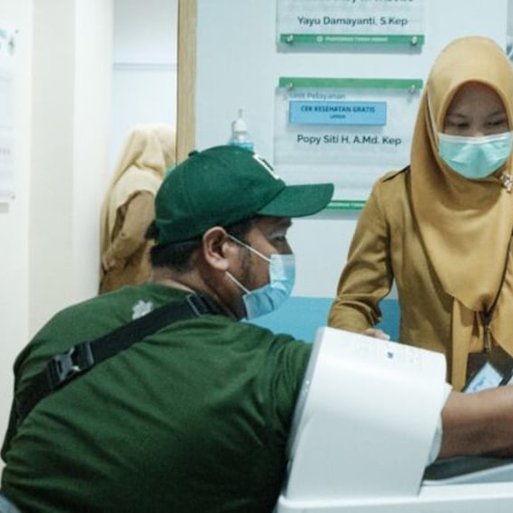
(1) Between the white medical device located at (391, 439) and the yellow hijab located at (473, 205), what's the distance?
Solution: Around 0.86 metres, point to point.
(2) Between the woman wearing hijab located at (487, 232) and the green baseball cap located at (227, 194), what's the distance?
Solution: Around 0.64 metres, point to point.
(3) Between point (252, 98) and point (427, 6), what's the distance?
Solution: Around 0.45 metres, point to point.
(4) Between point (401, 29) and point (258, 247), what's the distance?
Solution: Around 1.03 metres, point to point.
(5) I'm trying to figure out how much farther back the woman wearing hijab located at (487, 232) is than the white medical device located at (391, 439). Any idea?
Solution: About 0.74 metres further away.
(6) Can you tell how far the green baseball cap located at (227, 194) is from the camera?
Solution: Maybe 1.87 metres.
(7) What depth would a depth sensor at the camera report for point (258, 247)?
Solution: Somewhere near 1.93 metres.
